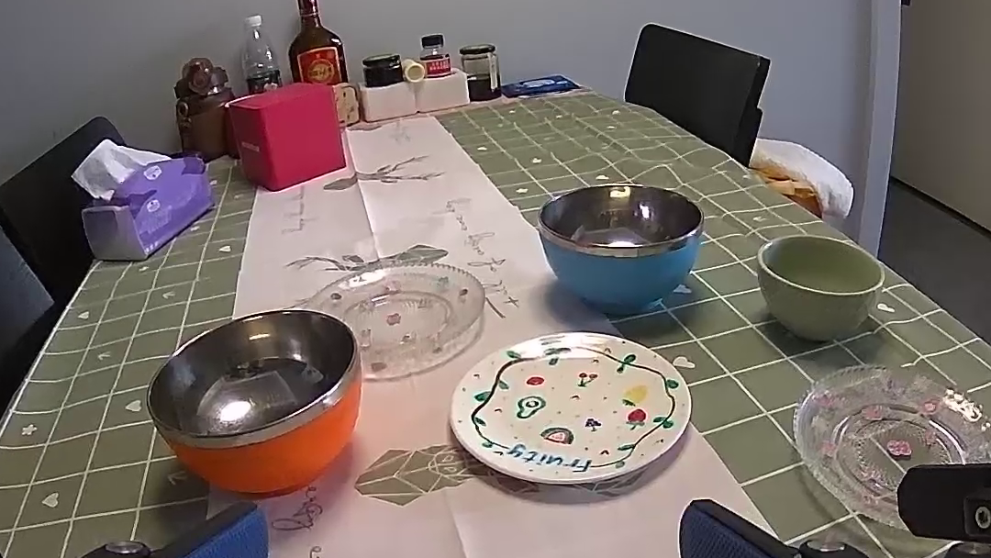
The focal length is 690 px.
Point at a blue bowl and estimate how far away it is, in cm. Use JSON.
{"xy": [630, 219], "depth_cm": 54.4}
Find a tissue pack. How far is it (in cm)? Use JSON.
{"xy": [156, 203], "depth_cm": 74.0}
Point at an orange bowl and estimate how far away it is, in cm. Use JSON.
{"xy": [258, 401], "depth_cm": 39.9}
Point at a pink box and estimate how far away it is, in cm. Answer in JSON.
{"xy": [288, 137], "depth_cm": 85.5}
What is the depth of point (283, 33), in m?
1.112
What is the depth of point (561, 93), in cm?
119.3
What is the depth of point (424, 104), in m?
1.147
